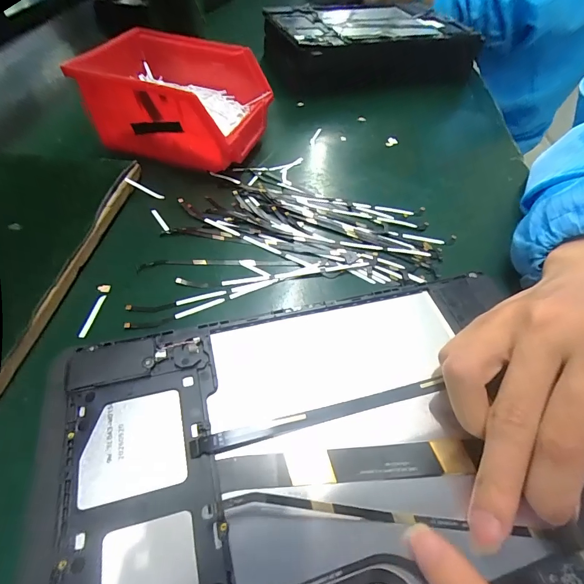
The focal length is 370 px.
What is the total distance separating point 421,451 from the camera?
166 mm

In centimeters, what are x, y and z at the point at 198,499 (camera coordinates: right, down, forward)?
(-3.7, 8.2, 14.8)

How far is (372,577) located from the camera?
0.449ft

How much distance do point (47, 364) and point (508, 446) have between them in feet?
0.75

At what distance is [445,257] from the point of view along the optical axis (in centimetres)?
28.0

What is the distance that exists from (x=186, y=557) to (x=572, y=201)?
270 millimetres

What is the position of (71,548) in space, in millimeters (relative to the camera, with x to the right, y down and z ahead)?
(-80, 93, 134)

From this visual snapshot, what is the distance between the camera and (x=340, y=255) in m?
0.27

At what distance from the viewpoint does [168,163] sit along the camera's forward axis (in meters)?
0.34

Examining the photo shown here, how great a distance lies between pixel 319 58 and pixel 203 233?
0.26 metres

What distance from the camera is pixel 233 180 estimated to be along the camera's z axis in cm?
32.7

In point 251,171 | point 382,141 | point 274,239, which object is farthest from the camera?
point 382,141

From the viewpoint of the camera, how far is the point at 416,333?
0.715 feet

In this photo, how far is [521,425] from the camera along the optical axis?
0.14 m

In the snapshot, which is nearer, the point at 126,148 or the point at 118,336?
the point at 118,336

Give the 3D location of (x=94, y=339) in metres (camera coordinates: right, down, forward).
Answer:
(-0.116, 0.028, 0.219)

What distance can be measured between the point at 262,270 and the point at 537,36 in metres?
0.58

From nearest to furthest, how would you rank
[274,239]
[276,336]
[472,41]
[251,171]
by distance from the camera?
[276,336] < [274,239] < [251,171] < [472,41]

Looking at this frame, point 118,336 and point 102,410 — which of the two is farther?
point 118,336

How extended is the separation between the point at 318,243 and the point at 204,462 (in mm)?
174

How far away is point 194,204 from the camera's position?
30.3cm

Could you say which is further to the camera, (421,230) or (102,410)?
(421,230)

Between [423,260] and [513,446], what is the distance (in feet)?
0.52
